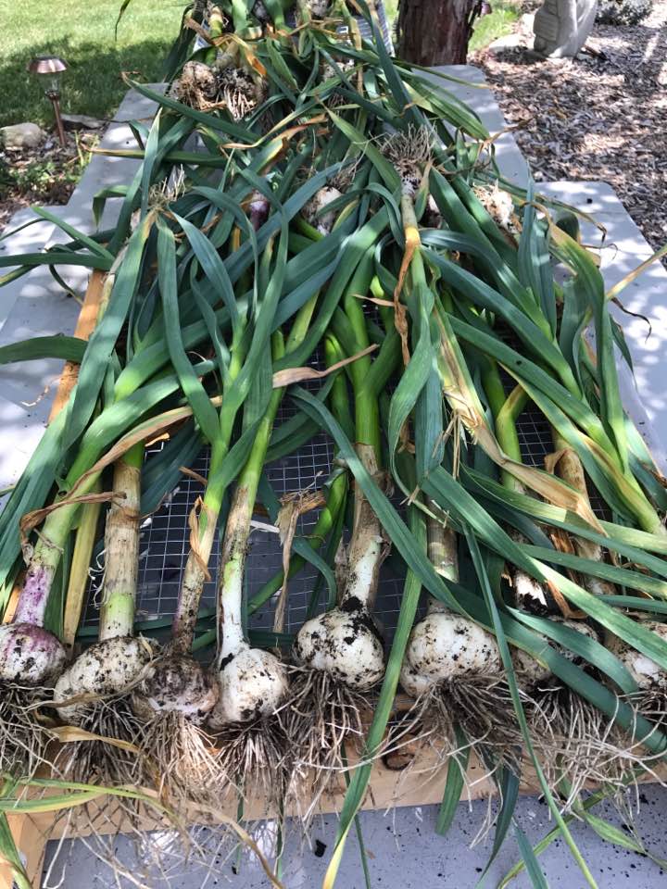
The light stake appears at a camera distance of 381 centimetres.
